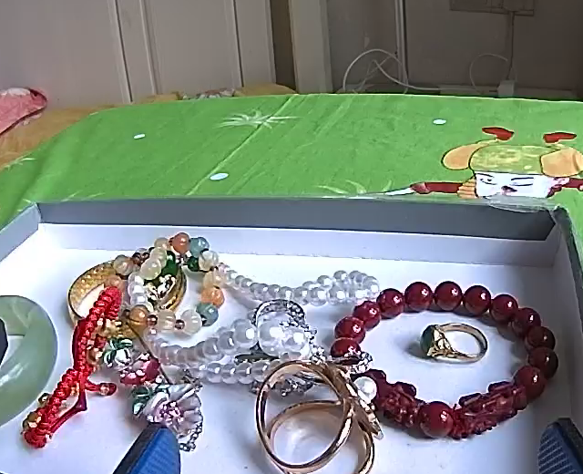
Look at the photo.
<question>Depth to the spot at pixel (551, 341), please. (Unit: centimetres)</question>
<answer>18.2 centimetres.</answer>
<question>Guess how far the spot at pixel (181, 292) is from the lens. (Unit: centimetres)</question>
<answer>24.7 centimetres.</answer>
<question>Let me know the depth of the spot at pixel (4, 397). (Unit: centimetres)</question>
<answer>19.2 centimetres.</answer>
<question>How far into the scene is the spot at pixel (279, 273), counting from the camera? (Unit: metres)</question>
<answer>0.261 metres.</answer>
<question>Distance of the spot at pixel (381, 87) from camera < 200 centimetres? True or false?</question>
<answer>True.</answer>
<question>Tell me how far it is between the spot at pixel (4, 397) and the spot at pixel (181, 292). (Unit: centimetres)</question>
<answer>9.2 centimetres.</answer>
